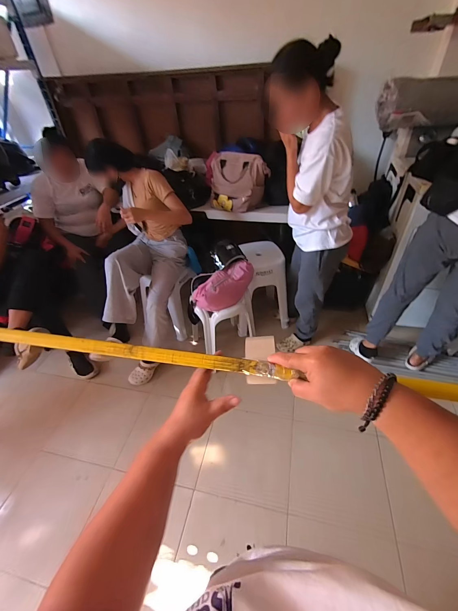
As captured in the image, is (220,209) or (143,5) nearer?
(220,209)

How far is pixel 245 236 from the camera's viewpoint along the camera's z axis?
189.2 cm

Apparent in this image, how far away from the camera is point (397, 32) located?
4.970ft

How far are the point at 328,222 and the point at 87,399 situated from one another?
1541 mm

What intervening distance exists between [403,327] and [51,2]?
2.946m

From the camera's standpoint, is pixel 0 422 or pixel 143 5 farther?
pixel 143 5

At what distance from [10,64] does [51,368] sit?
2.008 meters

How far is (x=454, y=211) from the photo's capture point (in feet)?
3.308

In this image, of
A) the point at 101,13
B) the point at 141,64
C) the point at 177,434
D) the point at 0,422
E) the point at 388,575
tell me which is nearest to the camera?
the point at 177,434

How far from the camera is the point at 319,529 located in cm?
105.4

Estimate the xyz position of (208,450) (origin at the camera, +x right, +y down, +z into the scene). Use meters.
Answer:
(-0.097, 0.693, 1.301)

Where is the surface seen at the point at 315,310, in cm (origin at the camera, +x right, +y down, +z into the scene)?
(47.7, 2.6, 150.4)

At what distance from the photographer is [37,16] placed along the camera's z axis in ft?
5.692

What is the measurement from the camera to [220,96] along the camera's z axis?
1738mm

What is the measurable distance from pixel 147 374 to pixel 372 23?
2.398 m

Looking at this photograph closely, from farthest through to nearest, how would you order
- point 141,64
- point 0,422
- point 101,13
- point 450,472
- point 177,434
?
point 141,64, point 101,13, point 0,422, point 177,434, point 450,472

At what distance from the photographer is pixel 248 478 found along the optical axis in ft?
3.987

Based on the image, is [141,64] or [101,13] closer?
[101,13]

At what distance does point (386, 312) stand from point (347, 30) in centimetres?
170.7

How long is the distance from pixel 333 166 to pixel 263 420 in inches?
46.46

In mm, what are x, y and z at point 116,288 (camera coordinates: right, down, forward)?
(-551, -82, 1326)

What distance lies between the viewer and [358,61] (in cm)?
168.6

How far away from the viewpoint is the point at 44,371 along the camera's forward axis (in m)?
1.594
